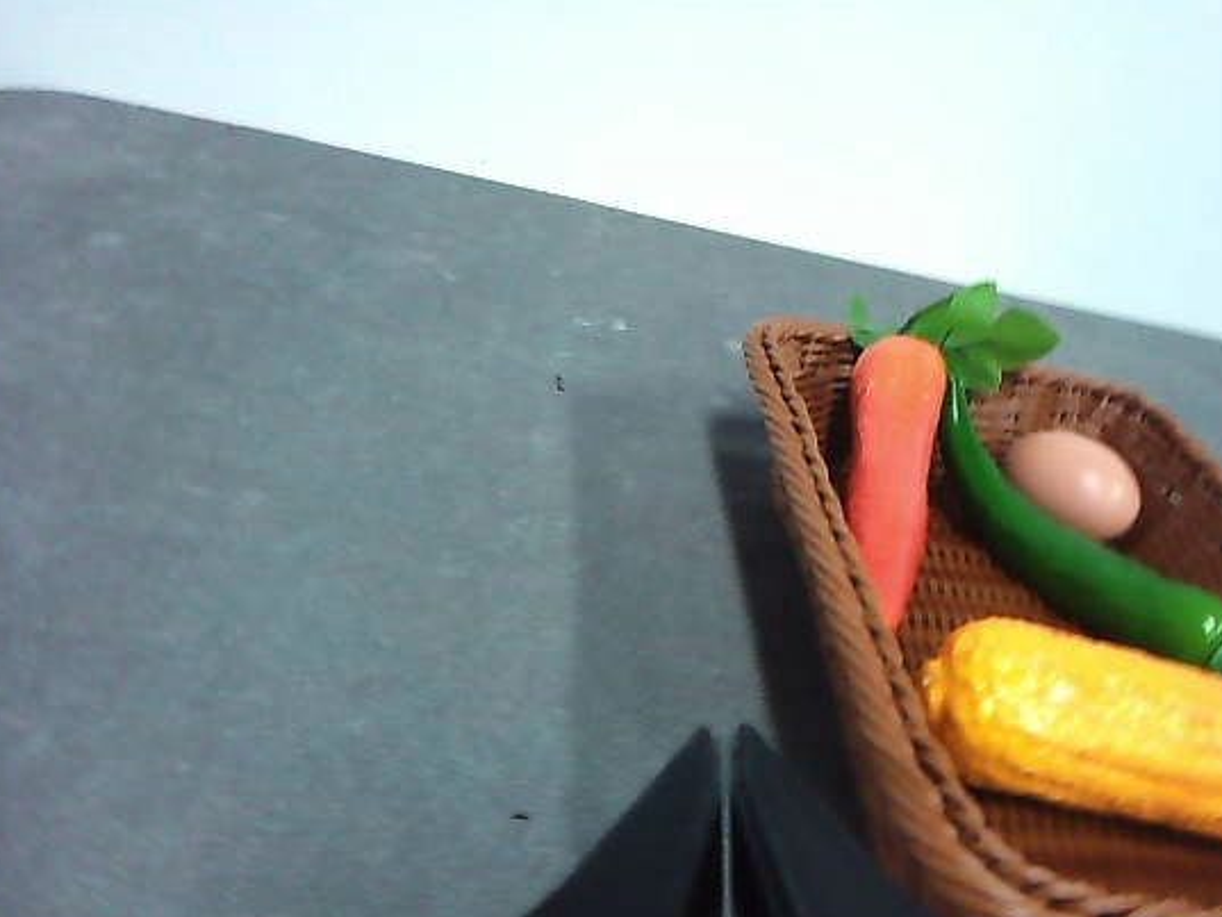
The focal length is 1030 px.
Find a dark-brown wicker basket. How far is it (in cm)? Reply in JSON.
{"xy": [1052, 881], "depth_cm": 20.2}
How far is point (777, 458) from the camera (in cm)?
34.2
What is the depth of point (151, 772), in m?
0.247
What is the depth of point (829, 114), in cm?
69.0
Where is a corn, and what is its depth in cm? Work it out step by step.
Position in the image: (1154, 736)
Endpoints: (1135, 819), (1175, 663)
Size in the image = sqrt((1175 - 1135)^2 + (819 - 663)^2) = 161 px
Actual size ≈ 4.5 cm
Depth = focal length * actual size / size in the image = 1030 * 4.5 / 161 = 28.8 cm
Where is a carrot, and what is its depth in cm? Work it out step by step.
Position in the image: (893, 472)
Endpoints: (851, 479), (930, 483)
Size in the image = sqrt((930 - 851)^2 + (483 - 479)^2) = 79 px
Actual size ≈ 3.0 cm
Depth = focal length * actual size / size in the image = 1030 * 3.0 / 79 = 39.1 cm
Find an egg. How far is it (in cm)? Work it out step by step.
Position in the image: (1075, 483)
Endpoints: (1019, 437), (1137, 519)
Size in the image = sqrt((1137 - 1019)^2 + (519 - 437)^2) = 144 px
Actual size ≈ 5.8 cm
Depth = focal length * actual size / size in the image = 1030 * 5.8 / 144 = 41.5 cm
